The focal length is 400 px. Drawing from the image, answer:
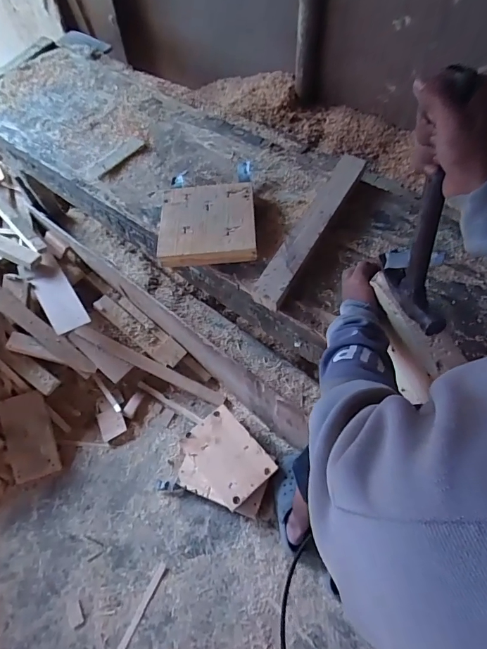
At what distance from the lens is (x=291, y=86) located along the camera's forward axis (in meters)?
1.365

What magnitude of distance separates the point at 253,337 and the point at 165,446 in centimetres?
51.4

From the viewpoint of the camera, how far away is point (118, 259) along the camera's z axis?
1350 millimetres

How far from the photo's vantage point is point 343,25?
1.171 metres

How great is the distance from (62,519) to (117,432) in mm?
306

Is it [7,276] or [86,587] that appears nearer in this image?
[86,587]

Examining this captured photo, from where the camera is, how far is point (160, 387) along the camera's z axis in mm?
1476

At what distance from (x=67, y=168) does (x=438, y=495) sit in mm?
1145

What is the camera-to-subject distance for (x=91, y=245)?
1407mm

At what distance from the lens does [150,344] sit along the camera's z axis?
1.458 meters

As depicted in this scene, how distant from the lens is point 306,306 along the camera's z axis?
793 mm

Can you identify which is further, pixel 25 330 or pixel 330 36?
pixel 25 330

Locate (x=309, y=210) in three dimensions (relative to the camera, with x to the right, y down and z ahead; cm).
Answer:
(14.5, -25.1, 88.5)

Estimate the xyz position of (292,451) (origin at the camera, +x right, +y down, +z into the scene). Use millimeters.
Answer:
(163, 421, 1355)

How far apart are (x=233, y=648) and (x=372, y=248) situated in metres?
1.118

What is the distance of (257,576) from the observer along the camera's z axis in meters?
1.205

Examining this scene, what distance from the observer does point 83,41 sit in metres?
1.382

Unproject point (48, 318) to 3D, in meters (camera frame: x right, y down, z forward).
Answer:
(-0.666, -0.020, 1.381)

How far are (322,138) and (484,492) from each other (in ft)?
4.617

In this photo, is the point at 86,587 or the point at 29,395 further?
the point at 29,395

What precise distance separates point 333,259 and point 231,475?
77.9 centimetres
